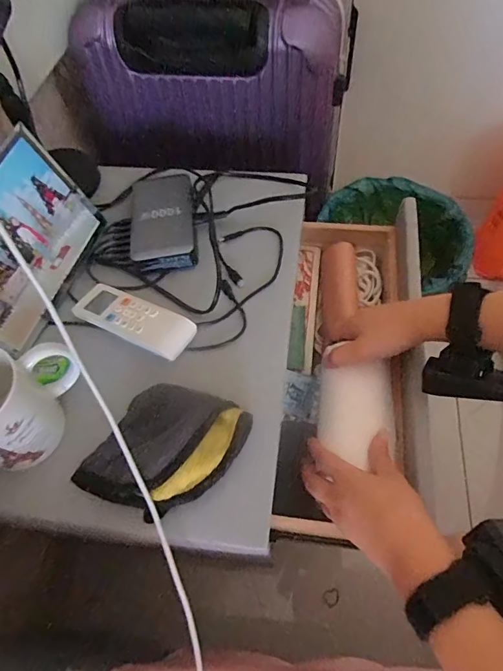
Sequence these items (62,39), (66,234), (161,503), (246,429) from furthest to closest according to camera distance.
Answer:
(62,39) > (66,234) > (246,429) > (161,503)

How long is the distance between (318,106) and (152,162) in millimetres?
260

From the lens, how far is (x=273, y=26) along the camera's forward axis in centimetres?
53.2

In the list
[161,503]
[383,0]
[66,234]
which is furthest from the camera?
[383,0]

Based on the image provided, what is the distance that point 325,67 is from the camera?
562 millimetres

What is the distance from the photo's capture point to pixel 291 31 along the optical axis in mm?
533

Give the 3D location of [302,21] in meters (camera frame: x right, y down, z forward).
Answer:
(0.061, -0.378, 0.530)

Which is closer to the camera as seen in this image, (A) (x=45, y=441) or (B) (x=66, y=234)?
(A) (x=45, y=441)

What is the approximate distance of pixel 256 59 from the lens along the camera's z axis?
0.561m

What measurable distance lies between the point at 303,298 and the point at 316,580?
18.65 inches

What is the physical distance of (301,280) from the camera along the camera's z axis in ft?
2.003

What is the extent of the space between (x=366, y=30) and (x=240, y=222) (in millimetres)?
612

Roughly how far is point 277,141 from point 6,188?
14.76 inches

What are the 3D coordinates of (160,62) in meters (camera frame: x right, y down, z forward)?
(-0.120, -0.362, 0.582)

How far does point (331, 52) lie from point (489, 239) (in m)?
0.577

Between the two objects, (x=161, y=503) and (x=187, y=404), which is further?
(x=187, y=404)

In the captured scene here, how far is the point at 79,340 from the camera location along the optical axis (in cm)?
46.1

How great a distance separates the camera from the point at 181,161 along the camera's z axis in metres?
0.676

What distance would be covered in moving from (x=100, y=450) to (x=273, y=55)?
50.8 cm

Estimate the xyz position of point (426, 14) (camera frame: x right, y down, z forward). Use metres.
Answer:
(0.317, -0.582, 0.798)

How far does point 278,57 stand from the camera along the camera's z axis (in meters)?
0.554

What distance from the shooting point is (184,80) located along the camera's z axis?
0.591 meters
